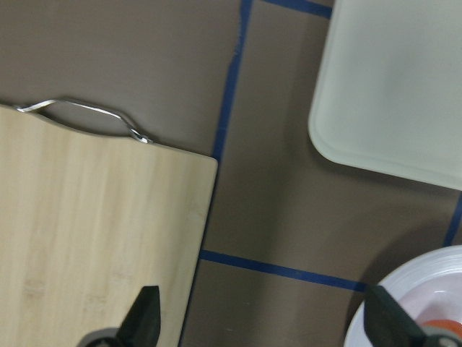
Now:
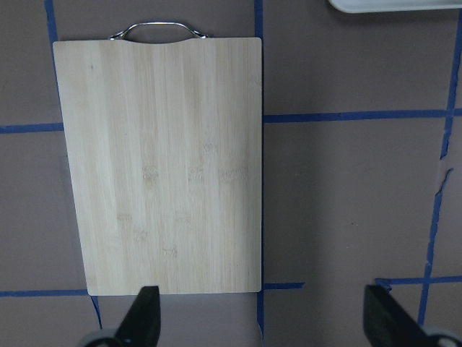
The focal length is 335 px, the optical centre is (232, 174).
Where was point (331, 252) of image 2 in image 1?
out of view
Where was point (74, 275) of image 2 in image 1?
out of view
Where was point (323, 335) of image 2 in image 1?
out of view
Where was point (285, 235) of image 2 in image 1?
out of view
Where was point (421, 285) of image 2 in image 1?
out of view
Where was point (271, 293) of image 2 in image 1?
out of view
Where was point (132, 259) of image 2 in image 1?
out of view
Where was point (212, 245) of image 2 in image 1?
out of view
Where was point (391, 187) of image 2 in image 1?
out of view
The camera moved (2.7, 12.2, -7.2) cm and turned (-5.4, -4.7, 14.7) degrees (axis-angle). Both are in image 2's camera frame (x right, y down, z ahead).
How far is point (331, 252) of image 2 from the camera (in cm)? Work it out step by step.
Match in image 1: out of view, so can't triangulate
Estimated depth: about 46.7 cm
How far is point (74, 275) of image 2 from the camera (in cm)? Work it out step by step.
Match in image 1: out of view, so can't triangulate
Estimated depth: about 47.3 cm
